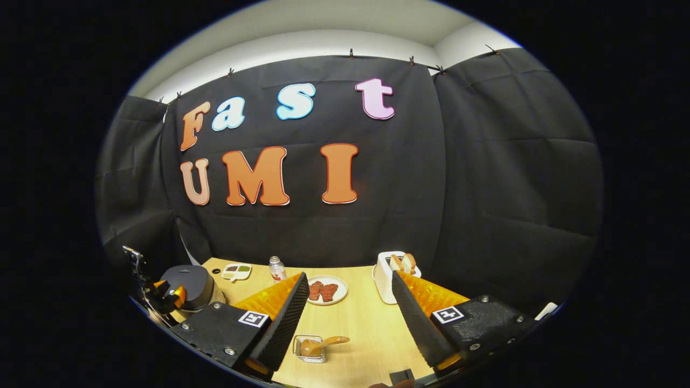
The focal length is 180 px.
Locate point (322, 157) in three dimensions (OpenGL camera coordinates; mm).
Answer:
(-110, 211, -760)

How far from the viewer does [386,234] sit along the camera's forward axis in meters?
0.852

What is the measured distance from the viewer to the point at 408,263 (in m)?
0.502

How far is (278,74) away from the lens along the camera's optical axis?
2.124 ft

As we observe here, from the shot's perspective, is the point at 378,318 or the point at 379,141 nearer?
the point at 378,318

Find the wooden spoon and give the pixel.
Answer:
(325, 342)

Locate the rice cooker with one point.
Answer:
(191,283)

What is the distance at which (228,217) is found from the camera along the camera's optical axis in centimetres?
78.7

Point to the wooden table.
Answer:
[366,328]

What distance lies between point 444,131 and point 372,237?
2.468 feet

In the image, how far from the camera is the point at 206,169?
0.716 m

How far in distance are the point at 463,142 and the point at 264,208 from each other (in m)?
1.044

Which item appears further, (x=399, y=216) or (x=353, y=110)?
(x=399, y=216)

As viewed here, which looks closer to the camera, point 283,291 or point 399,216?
point 283,291

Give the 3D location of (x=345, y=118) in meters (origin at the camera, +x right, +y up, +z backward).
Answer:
(-0.007, 0.420, -0.724)

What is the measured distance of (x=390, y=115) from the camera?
0.727m

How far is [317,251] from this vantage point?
2.800 ft

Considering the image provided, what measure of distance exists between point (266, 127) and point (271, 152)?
0.487 feet

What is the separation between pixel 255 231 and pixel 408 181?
0.845m

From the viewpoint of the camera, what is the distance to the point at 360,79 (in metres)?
0.683

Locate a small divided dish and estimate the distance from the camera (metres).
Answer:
[236, 271], 0.700 metres
